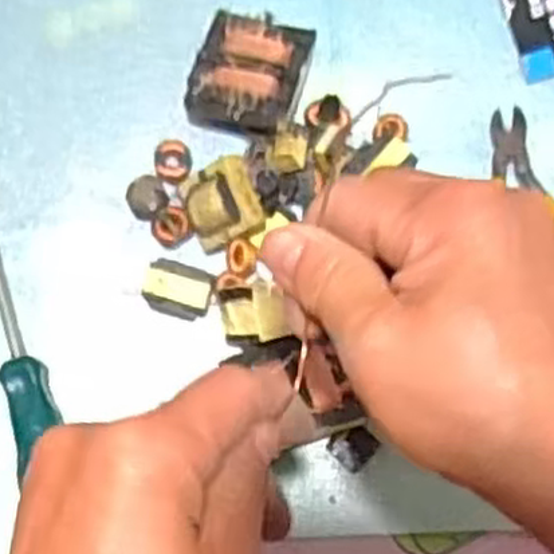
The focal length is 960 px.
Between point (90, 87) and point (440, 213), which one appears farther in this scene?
point (90, 87)

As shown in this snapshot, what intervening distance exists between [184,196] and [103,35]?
9.6 cm

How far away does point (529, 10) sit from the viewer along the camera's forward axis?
1.602ft

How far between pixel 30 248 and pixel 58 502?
252mm

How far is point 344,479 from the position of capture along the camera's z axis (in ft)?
1.471

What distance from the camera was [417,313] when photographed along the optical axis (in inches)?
9.81

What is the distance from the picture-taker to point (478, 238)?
10.09 inches

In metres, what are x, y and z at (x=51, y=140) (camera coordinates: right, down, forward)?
(-0.111, -0.065, 0.493)

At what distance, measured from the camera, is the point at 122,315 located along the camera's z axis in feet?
1.548

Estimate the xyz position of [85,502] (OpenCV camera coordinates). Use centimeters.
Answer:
(-5.0, 5.9, 24.4)

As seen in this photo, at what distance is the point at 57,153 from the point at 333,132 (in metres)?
0.138

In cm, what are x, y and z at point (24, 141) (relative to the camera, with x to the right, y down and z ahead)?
(-12.4, -6.5, 49.2)

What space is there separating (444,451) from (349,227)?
0.233 feet

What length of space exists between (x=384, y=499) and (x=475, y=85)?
206mm

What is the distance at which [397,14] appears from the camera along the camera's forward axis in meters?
0.497

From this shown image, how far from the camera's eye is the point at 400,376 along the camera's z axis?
0.249 m

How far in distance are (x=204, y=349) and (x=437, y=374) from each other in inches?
9.04

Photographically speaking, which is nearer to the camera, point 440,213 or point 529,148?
point 440,213

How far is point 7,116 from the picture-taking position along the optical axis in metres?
0.495

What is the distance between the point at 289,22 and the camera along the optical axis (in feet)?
1.633
